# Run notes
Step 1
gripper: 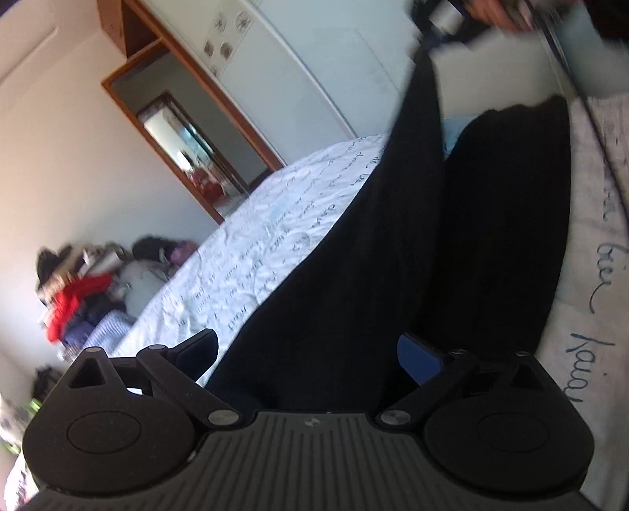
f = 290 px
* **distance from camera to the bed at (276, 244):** 1.7 ft
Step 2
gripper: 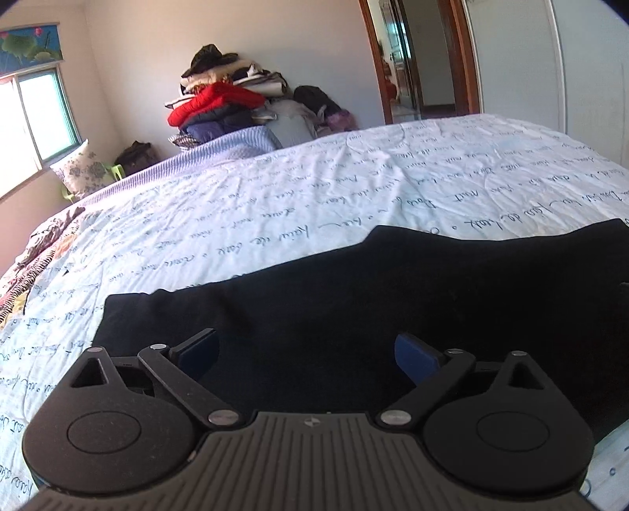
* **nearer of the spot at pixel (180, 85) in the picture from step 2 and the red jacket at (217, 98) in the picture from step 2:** The red jacket at (217, 98) in the picture from step 2
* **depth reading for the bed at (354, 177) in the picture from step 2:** 1.4 ft
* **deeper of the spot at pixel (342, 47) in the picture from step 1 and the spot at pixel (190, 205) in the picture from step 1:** The spot at pixel (190, 205) in the picture from step 1
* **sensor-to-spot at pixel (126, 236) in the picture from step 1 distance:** 7.3 ft
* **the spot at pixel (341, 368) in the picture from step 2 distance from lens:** 0.6 ft
